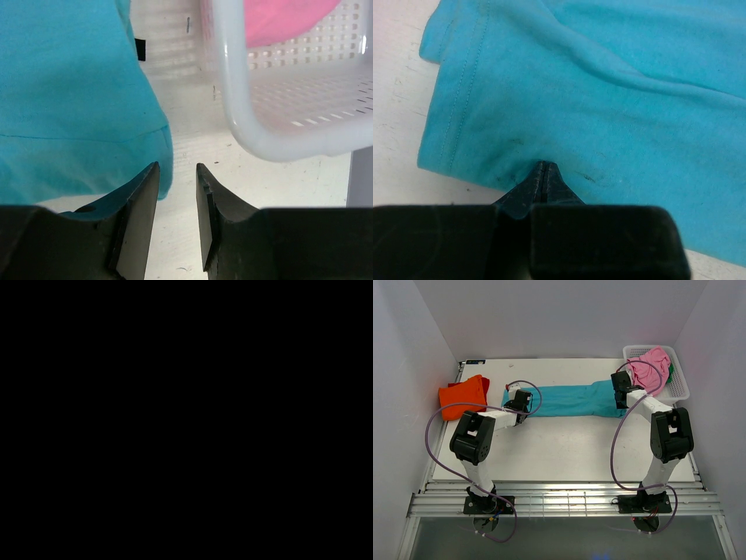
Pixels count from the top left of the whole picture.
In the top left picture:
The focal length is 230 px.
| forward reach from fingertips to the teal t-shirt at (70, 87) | 50mm. |
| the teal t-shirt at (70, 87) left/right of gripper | Left. |
